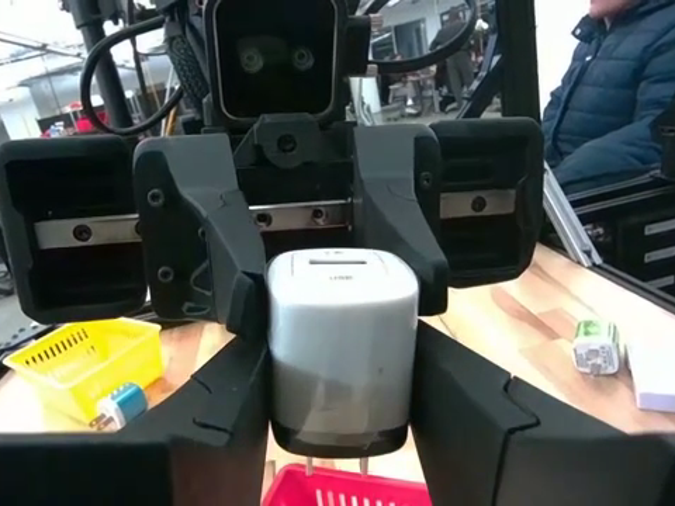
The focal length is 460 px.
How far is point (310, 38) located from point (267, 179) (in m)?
0.053

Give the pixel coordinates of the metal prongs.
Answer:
(363, 465)

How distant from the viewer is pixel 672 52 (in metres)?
0.961

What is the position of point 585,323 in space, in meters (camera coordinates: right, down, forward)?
(0.198, 0.057, 0.382)

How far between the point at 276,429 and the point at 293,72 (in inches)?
5.17

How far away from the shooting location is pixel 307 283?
0.083m

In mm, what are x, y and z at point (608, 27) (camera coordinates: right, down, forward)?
(620, -520, 1101)

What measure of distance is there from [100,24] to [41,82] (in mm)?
4335

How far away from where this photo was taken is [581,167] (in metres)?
0.926

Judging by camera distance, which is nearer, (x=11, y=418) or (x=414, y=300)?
(x=414, y=300)

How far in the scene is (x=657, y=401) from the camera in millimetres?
322

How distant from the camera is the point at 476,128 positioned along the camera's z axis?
16.5 centimetres

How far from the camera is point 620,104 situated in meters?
1.081

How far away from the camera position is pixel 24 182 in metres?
0.137

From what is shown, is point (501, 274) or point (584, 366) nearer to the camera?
point (501, 274)

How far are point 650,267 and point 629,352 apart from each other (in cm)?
36.1

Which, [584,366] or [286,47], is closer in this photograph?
[286,47]

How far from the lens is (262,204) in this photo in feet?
0.535
